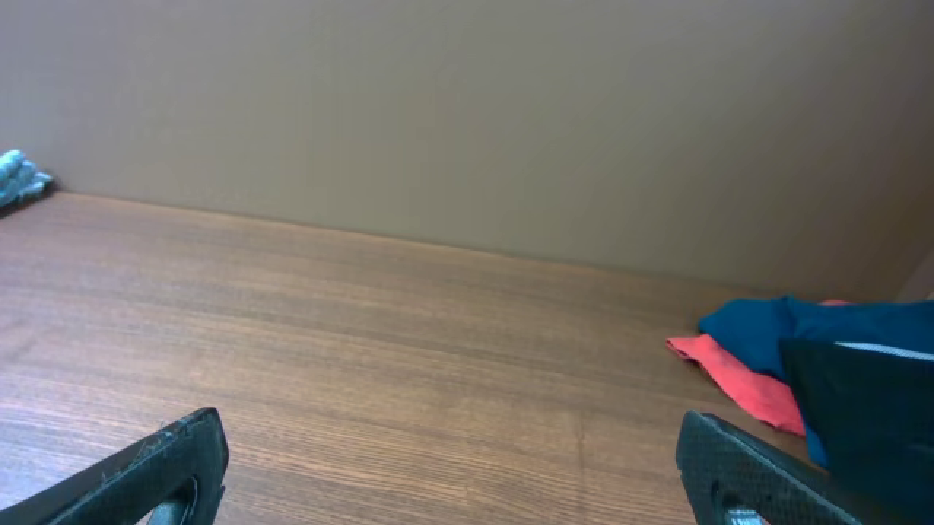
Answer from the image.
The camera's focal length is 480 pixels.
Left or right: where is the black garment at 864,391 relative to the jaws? Right, no doubt.
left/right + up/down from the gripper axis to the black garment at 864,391 You'd move 30.1 cm to the right and 16.4 cm down.
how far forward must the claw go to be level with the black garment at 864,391 The black garment at 864,391: 21.0 cm.
